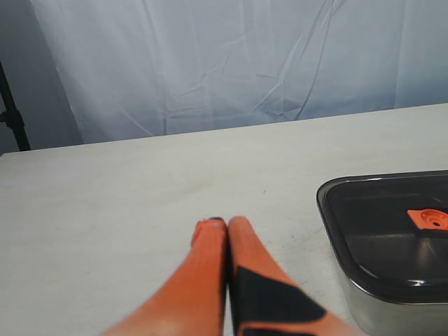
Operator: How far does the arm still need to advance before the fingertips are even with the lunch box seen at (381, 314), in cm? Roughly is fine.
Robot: 10 cm ahead.
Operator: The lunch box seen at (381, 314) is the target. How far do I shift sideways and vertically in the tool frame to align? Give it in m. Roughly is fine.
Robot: Go 0.12 m to the right and 0.14 m down.
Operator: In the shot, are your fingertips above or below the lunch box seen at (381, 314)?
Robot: The fingertips appear above the lunch box seen at (381, 314) in the shot.
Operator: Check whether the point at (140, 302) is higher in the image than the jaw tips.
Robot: No.
